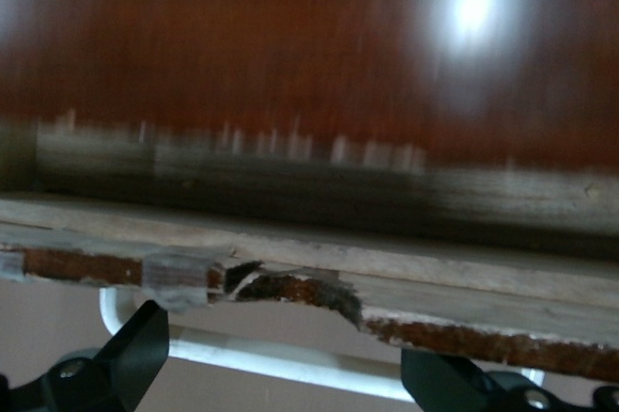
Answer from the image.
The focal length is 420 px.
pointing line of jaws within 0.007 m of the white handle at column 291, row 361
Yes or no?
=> No.
